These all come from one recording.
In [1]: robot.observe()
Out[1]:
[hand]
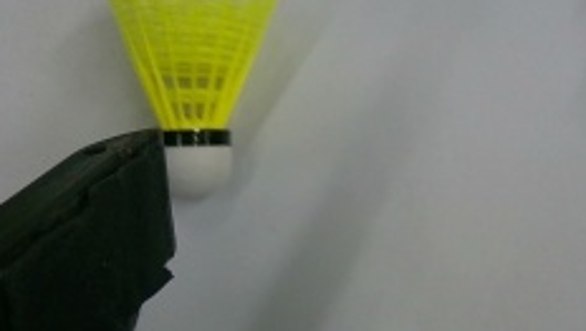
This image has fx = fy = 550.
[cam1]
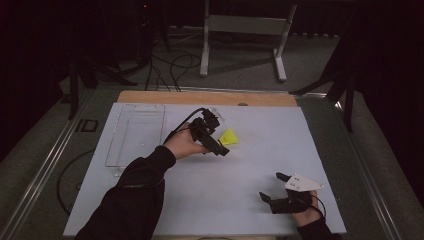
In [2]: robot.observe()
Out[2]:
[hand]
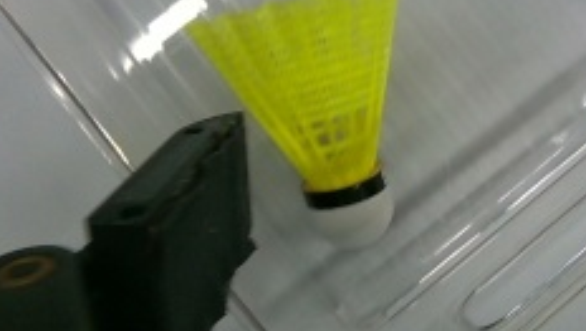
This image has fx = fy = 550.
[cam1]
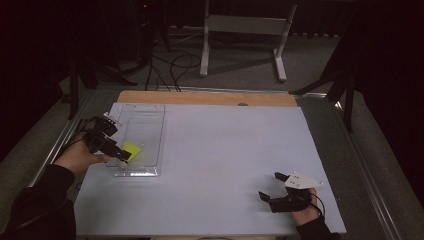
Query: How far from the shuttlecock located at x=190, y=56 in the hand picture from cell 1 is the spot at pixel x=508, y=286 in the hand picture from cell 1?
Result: Approximately 5.8 inches.
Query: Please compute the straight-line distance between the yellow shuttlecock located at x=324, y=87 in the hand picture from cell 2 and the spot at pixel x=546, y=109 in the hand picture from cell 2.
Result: Around 3.6 inches, point to point.
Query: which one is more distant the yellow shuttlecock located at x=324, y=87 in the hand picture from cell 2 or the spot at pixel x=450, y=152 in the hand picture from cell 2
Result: The spot at pixel x=450, y=152 in the hand picture from cell 2 is the more distant one.
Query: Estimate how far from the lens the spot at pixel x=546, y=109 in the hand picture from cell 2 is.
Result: 7.5 inches from the camera.
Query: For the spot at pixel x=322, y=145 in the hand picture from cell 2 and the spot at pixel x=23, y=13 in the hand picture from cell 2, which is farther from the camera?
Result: The spot at pixel x=23, y=13 in the hand picture from cell 2 is more distant.
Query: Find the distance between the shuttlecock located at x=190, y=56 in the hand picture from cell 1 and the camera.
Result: Approximately 7.4 inches.
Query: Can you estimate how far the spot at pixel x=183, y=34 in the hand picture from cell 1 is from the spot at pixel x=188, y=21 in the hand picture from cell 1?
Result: That's roughly 0.2 inches.
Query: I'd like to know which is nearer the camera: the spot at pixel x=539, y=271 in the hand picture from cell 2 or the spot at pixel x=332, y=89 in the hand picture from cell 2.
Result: The spot at pixel x=332, y=89 in the hand picture from cell 2 is nearer.
